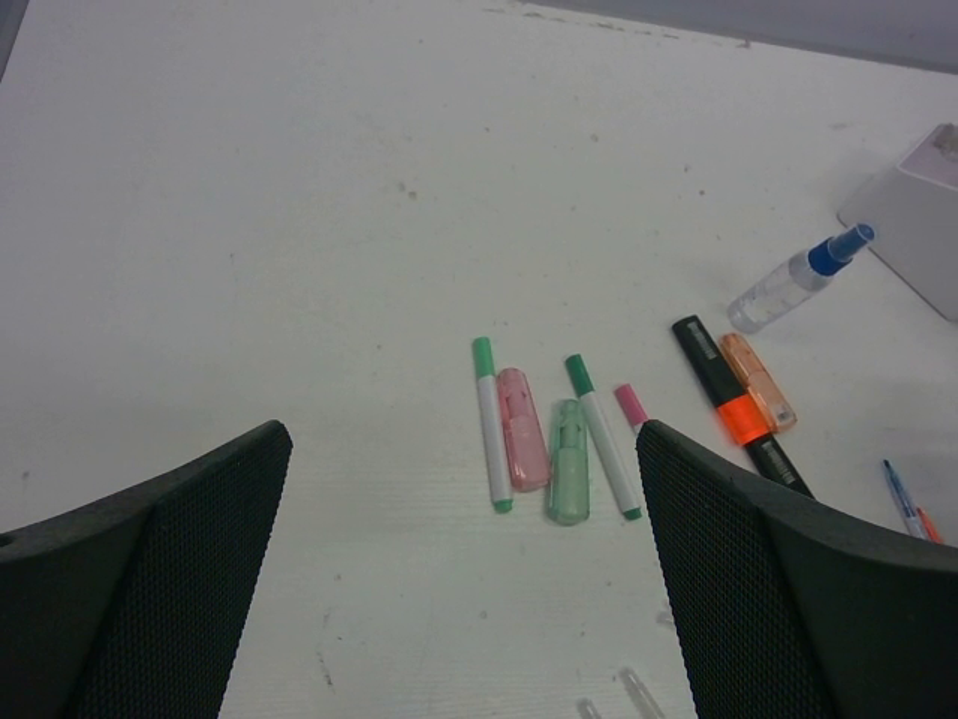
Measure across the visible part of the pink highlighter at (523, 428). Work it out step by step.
True size ≈ 8.5 cm
Edge pixels: (515, 369), (533, 489)
Size in pixels = sqrt((533 - 515)^2 + (489 - 369)^2) = 121 px
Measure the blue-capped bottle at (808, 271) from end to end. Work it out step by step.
True size ≈ 12.8 cm
Edge pixels: (732, 323), (872, 229)
Size in pixels = sqrt((872 - 732)^2 + (323 - 229)^2) = 169 px
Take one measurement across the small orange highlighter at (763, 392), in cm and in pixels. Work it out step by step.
True size ≈ 8.4 cm
Edge pixels: (726, 334), (786, 427)
Size in pixels = sqrt((786 - 726)^2 + (427 - 334)^2) = 111 px
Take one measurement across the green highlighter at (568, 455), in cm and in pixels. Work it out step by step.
True size ≈ 8.6 cm
Edge pixels: (568, 400), (568, 525)
Size in pixels = 525 - 400 = 125 px
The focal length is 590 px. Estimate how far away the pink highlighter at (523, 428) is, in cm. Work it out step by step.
Depth = focal length * true size / size in pixels = 590 * 8.5 / 121 = 41.4 cm
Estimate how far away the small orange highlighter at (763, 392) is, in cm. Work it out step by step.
Depth = focal length * true size / size in pixels = 590 * 8.4 / 111 = 44.6 cm
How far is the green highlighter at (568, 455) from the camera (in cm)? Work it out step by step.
Depth = focal length * true size / size in pixels = 590 * 8.6 / 125 = 40.6 cm
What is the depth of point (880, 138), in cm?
60.1
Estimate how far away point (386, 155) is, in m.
0.472
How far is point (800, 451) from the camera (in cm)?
44.8
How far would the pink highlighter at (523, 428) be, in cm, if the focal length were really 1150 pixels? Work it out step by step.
Depth = focal length * true size / size in pixels = 1150 * 8.5 / 121 = 80.8 cm
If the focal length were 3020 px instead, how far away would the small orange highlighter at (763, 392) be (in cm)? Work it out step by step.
Depth = focal length * true size / size in pixels = 3020 * 8.4 / 111 = 228.5 cm
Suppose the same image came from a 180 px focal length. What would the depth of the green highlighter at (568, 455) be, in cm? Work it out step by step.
Depth = focal length * true size / size in pixels = 180 * 8.6 / 125 = 12.4 cm
